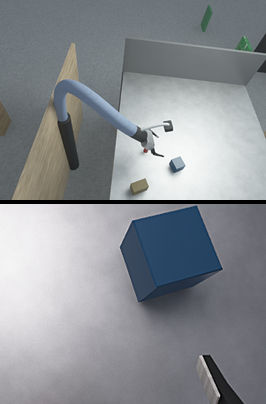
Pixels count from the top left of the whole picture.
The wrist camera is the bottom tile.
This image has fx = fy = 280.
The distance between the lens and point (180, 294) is 0.280 metres.
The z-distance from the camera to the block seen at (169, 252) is 0.222 metres.
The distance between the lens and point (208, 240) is 0.232 metres.
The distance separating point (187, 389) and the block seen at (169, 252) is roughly 0.123 metres.
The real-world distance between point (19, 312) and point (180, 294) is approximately 0.150 metres.
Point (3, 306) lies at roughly 0.240 metres from the camera.
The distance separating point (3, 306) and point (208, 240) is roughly 0.181 metres.
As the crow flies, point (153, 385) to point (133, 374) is 0.019 metres.
